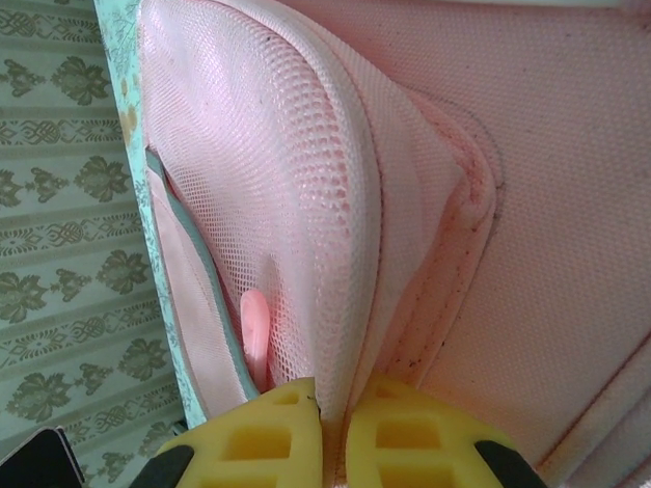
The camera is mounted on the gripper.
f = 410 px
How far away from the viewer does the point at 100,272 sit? 0.595 meters
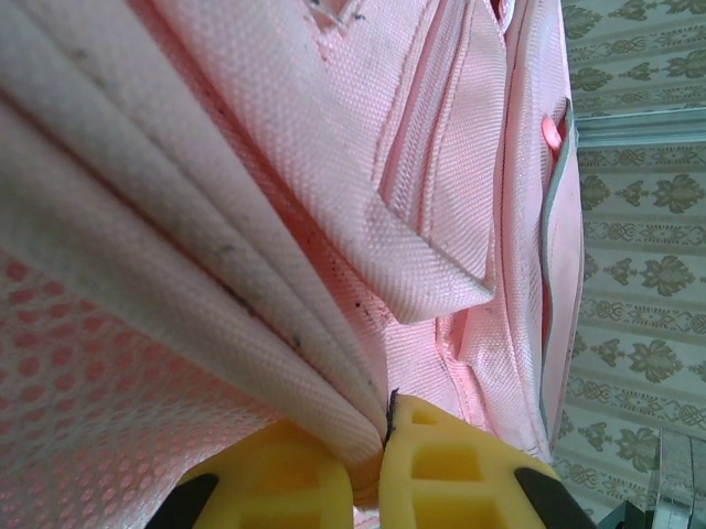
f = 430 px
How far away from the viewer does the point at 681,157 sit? 0.717 meters
